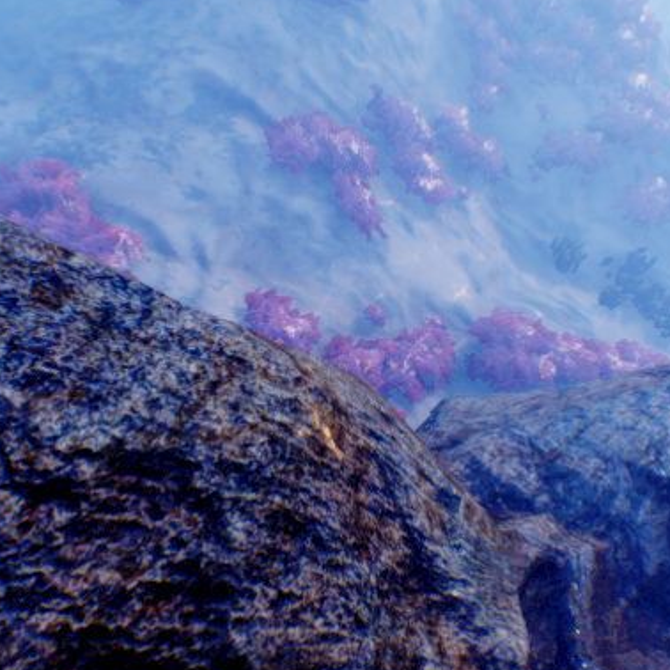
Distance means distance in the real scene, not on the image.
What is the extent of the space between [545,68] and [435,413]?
13.9 meters

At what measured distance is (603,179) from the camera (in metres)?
15.5

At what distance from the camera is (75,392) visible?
5.34 feet

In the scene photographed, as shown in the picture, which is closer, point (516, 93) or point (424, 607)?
point (424, 607)

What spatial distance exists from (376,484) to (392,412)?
2.83 feet

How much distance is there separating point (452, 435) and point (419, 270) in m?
6.98

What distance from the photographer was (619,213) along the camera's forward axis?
15.2 metres

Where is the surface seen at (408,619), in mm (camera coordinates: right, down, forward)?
(278, 1041, 2088)

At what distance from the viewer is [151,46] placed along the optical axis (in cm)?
1242

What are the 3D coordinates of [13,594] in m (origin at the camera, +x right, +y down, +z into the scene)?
(-0.74, 0.60, 1.38)

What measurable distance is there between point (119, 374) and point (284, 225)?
9434 mm

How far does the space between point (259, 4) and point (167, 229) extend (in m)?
6.40

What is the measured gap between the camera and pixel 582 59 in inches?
645

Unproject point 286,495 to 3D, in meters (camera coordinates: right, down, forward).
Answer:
(-0.15, 0.53, 1.90)

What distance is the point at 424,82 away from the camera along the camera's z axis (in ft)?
47.7

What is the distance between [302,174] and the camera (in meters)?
11.5

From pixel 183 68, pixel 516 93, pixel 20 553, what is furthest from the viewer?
pixel 516 93

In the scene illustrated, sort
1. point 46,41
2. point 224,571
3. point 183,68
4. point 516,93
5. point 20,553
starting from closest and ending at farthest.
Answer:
point 20,553 < point 224,571 < point 183,68 < point 46,41 < point 516,93

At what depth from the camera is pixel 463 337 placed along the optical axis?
11.0 meters

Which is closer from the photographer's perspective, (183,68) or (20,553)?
(20,553)

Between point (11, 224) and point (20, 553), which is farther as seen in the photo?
point (11, 224)

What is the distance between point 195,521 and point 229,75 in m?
12.3

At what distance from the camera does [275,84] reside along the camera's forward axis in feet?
41.0
